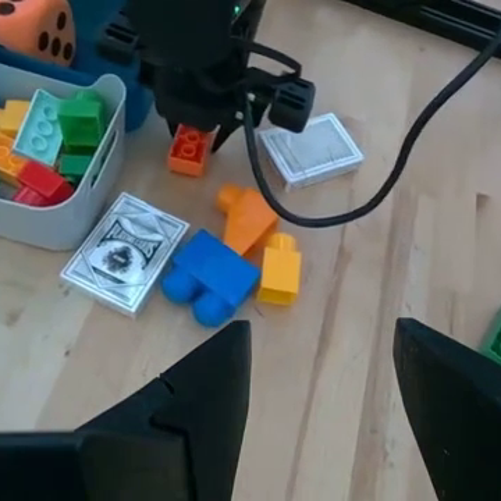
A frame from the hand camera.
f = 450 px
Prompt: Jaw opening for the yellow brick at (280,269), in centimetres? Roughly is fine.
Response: About 3 centimetres

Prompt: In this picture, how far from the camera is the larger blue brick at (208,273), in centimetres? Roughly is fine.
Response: About 36 centimetres

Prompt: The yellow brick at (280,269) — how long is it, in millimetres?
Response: About 61 millimetres

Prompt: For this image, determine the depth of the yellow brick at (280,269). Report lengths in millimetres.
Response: About 374 millimetres

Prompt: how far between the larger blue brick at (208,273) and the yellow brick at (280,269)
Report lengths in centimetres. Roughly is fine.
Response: About 6 centimetres

